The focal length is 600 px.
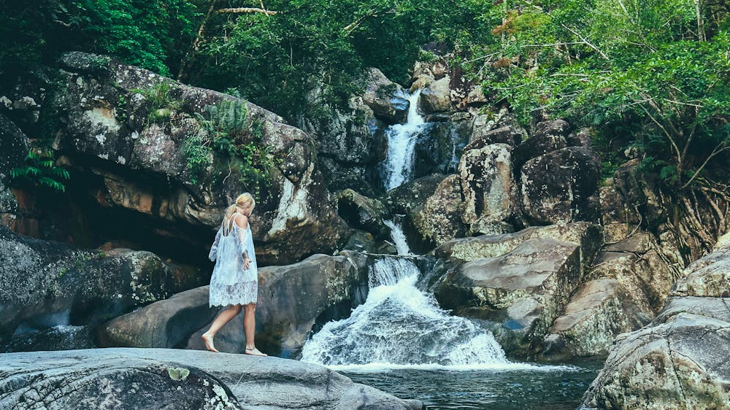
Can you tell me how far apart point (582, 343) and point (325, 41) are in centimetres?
1123

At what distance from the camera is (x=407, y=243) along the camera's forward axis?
19.6 metres

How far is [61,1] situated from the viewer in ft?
46.2

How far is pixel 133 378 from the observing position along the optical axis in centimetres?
373

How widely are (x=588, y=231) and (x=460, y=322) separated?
16.2ft

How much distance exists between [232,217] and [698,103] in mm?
12610

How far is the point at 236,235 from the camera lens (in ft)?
25.0

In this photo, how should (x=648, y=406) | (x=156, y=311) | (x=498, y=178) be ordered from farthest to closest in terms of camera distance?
(x=498, y=178)
(x=156, y=311)
(x=648, y=406)

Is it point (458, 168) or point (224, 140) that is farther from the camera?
point (458, 168)

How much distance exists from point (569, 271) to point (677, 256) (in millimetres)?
3547

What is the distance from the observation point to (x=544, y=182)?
688 inches

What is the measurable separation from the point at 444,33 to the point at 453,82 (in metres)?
6.06

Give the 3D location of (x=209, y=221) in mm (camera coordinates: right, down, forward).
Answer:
(-3477, 368, 13406)

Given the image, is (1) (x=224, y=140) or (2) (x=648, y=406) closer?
(2) (x=648, y=406)

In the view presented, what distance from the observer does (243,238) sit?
7.55 m

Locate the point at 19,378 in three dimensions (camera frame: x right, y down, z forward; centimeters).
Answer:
(-222, 111, 385)

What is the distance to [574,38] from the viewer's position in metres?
18.0

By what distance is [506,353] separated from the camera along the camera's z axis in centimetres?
1200

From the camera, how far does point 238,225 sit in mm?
7605

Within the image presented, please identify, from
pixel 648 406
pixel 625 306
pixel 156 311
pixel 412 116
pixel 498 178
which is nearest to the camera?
pixel 648 406

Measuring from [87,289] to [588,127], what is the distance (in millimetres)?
15335

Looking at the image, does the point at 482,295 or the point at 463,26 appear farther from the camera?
the point at 463,26

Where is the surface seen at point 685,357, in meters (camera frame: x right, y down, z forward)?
(3.27, 1.56, 6.11)
